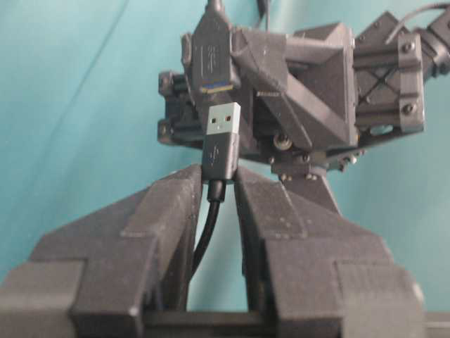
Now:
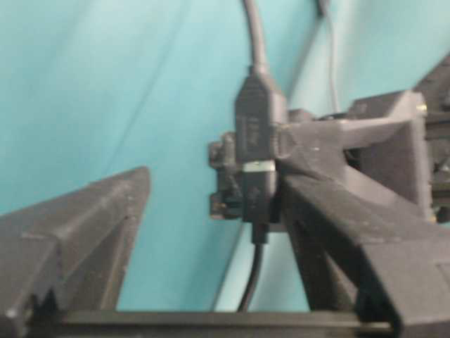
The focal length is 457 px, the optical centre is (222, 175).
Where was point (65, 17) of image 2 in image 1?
out of view
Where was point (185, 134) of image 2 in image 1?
[135, 103]
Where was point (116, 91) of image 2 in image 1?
[68, 57]
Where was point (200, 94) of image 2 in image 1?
[149, 64]
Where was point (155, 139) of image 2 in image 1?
[105, 106]
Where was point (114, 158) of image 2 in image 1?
[65, 123]
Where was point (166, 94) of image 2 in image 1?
[117, 63]
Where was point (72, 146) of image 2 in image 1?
[24, 110]
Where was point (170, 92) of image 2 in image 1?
[120, 61]
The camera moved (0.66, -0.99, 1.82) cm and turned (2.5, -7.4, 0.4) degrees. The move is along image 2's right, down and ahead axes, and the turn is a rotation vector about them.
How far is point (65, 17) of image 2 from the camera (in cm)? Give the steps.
Match in image 1: out of view, so can't triangulate
Depth ≈ 24.6 cm
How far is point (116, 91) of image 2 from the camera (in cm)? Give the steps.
Match in image 1: (68, 57)
Lens distortion: small
Corrected for the turn = (68, 57) rotated by (-2.5, 7.4, -0.4) degrees = (132, 82)
Disparity in x = 132 − 116 = 16 px
Pixels from centre = 132 − 222 = -90 px
Depth = (focal length × move right − pixels from centre × move ahead) / disparity = (457 × 0.66 − (-90) × 1.82) / 16 = (301.62 − (-163.8)) / 16 = 465.42 / 16 = 29.1 cm
